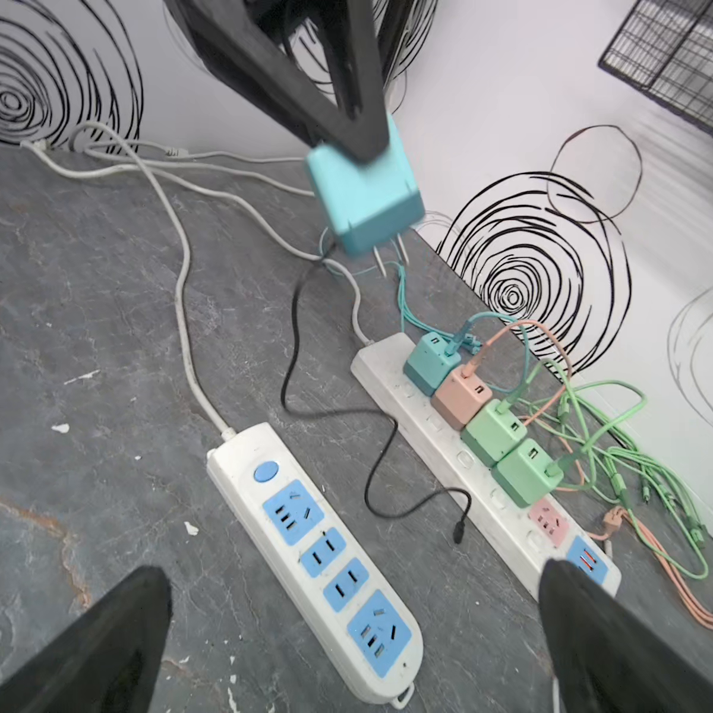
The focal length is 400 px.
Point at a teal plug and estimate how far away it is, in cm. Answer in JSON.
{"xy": [368, 196], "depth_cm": 17.0}
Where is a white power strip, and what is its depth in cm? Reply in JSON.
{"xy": [360, 620], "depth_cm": 25.5}
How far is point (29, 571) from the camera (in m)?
0.232
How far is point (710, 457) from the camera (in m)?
0.506
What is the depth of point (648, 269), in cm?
52.4
